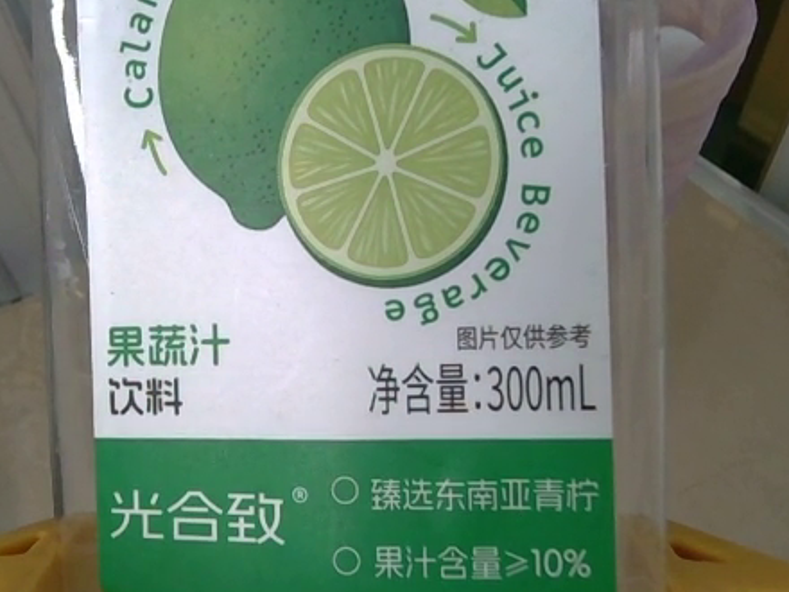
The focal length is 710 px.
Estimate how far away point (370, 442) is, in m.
0.068
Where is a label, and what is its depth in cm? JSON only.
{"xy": [341, 69], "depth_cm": 6.8}
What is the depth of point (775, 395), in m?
0.517
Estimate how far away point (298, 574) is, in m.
0.068
